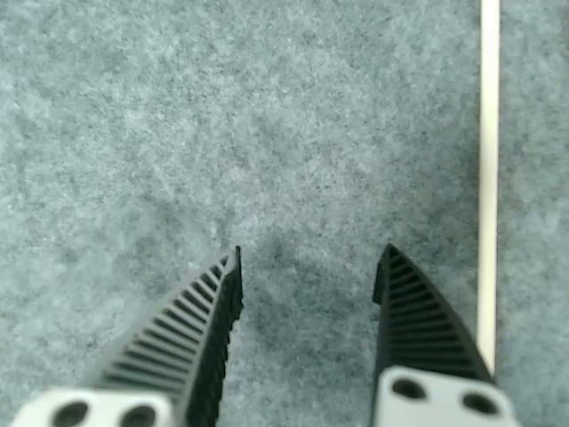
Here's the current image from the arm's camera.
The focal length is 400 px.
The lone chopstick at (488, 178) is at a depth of 14.0cm.
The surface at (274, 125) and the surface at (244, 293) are 5.7cm apart.
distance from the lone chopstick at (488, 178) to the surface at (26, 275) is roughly 15.7cm
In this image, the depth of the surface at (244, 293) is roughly 13.3cm.
